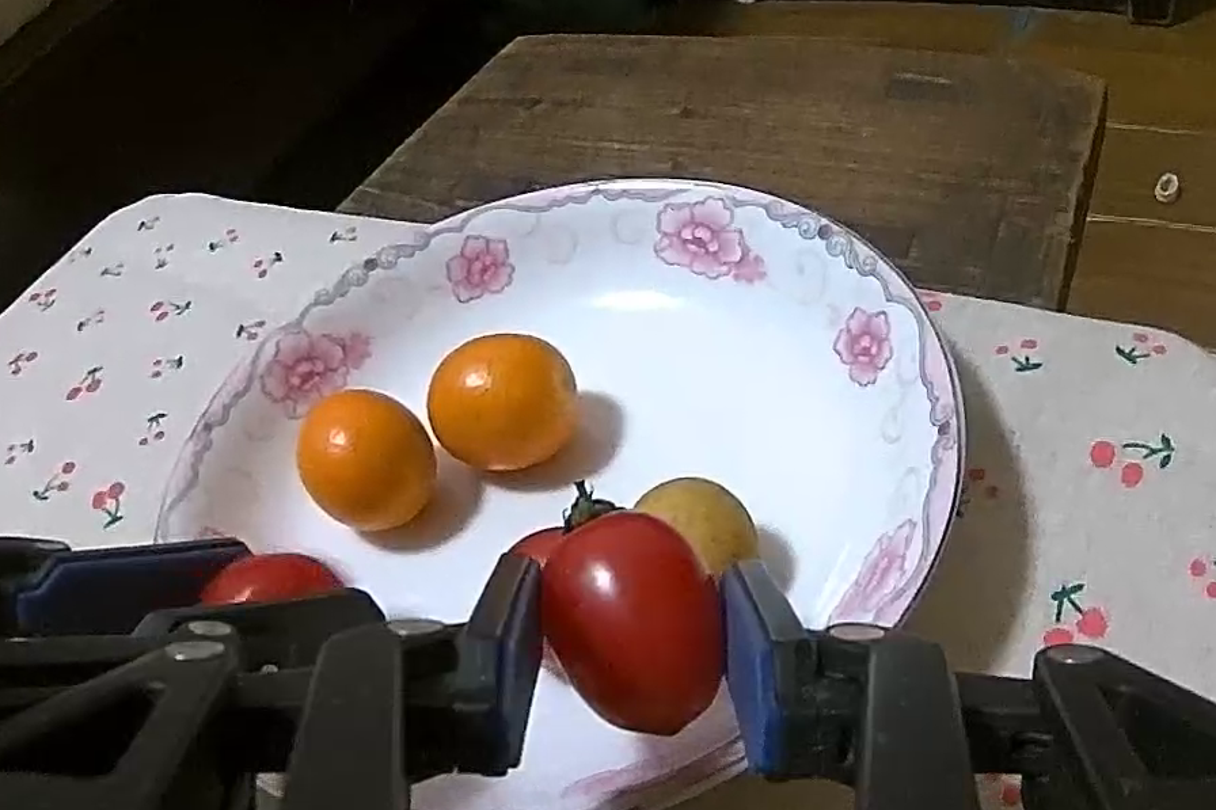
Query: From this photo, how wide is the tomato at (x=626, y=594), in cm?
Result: Approximately 2.4 cm
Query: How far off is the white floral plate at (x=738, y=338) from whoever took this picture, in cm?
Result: Approximately 25.7 cm
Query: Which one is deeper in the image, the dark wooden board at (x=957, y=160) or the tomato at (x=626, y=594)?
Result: The dark wooden board
